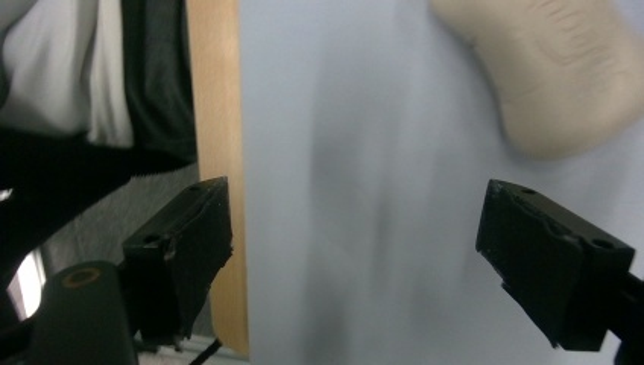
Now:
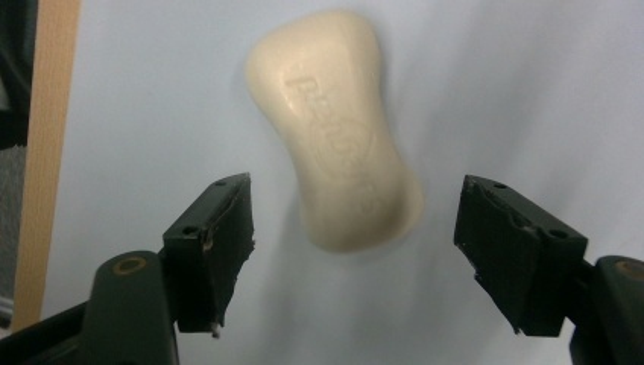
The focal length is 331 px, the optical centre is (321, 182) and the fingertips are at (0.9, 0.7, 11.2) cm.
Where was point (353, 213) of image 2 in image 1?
[588, 98]
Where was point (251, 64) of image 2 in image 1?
out of view
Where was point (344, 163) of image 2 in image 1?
[575, 40]
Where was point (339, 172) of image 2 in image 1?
[569, 52]
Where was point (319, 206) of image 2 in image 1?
[543, 101]
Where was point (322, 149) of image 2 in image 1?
[545, 33]
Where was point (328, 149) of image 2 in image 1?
[553, 30]
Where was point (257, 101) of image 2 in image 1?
[444, 16]
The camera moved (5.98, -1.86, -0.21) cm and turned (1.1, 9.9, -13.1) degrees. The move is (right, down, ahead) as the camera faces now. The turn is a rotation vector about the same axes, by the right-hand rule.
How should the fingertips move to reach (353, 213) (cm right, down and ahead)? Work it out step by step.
Match in image 1: (588, 98)
Lens distortion: small
Without the rotation = (588, 98) rotated by (-1.1, -9.9, 13.1) degrees = (514, 163)
Shift in x = 514 - 353 = 161 px
Pixels from centre = 514 - 321 = 193 px
Depth = (focal length × move right - pixels from centre × move ahead) / shift = (331 × 5.98 - 193 × (-0.21)) / 161 = (1979.38 - (-40.53)) / 161 = 2019.91 / 161 = 12.5 cm
Right of the camera = (x - centre x) × depth / focal length = (353 - 321) × 12.5 / 331 = 1.2 cm
Down from the camera = (y - centre y) × depth / focal length = (213 - 182) × 12.5 / 331 = 1.2 cm
Offset = (right, down, depth) - fingertips = (1.2, 1.2, 12.5) - (0.9, 0.7, 11.2) = (0.3, 0.5, 1.3) cm
Would closing now pinch that exact spot? maybe
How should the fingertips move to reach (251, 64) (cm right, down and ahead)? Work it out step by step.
Match in image 1: out of view, so can't triangulate
Estimated depth ≈ 11.8 cm
Right of the camera = (x - centre x) × depth / focal length = (251 - 321) × 11.8 / 331 = -2.5 cm
Down from the camera = (y - centre y) × depth / focal length = (64 - 182) × 11.8 / 331 = -4.2 cm
Offset = (right, down, depth) - fingertips = (-2.5, -4.2, 11.8) - (0.9, 0.7, 11.2) = (-3.4, -4.9, 0.6) cm
Would closing now pinch that exact spot? no
